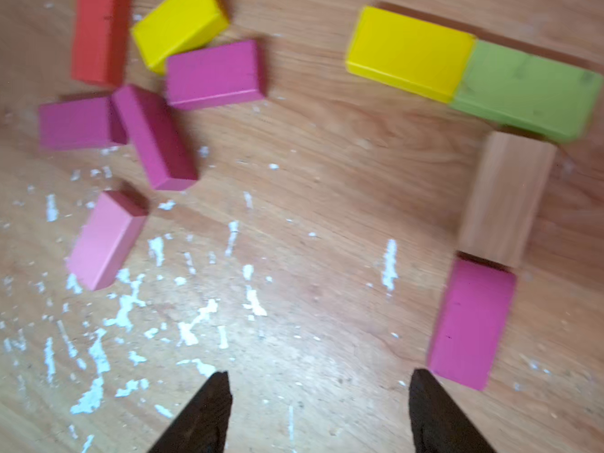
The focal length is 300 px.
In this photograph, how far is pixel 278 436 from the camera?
209 millimetres

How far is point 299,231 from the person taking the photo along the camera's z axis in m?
0.20

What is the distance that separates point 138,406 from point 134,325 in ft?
0.19

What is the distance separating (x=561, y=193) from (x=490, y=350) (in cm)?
8.6

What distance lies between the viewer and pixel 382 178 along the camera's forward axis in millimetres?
178

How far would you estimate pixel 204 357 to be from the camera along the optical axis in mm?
222

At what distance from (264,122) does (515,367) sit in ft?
0.66

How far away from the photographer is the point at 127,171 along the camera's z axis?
232 mm

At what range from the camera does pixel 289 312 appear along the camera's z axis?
20.1 centimetres

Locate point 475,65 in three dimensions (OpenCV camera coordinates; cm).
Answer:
(8.8, -7.6, 14.7)

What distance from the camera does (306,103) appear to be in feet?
0.62

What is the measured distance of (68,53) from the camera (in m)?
0.24

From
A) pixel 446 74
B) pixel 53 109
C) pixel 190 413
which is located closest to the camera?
pixel 190 413

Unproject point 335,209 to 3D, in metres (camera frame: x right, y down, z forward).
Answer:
(0.022, -0.010, 0.187)

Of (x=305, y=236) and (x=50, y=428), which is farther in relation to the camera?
(x=50, y=428)

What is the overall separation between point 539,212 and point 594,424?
4.28 inches

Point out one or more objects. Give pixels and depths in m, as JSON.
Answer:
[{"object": "magenta block", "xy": [471, 321], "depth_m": 0.156}, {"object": "wood block", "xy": [505, 199], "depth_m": 0.150}, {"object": "green block", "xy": [526, 88], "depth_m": 0.142}, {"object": "table", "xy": [320, 161], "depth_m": 0.188}]

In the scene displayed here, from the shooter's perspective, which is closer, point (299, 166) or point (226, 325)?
point (299, 166)
